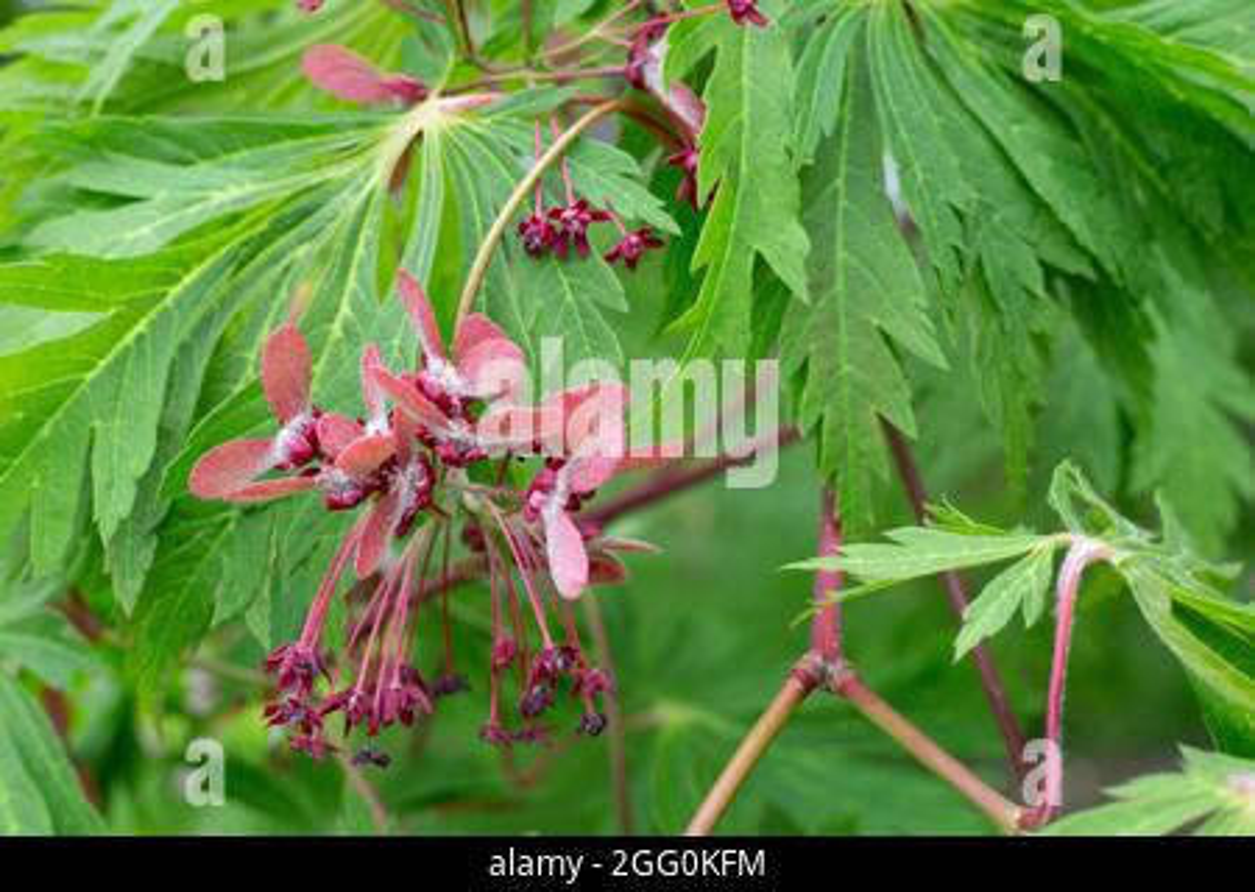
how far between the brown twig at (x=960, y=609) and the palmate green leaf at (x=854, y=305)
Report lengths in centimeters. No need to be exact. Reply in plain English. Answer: 5 cm or so.
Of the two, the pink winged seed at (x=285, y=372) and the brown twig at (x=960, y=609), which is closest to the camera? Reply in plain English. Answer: The pink winged seed is the nearer one.
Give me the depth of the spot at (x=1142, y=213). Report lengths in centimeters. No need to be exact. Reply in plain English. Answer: The camera is 40 cm from the spot at (x=1142, y=213).
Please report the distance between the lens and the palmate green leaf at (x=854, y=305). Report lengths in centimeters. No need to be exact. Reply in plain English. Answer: Looks like 37 cm.
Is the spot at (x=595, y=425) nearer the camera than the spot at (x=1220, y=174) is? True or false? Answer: True
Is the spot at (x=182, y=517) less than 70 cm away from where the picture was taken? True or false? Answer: True
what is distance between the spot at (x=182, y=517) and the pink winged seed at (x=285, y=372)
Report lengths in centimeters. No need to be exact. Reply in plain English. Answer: approx 4 cm
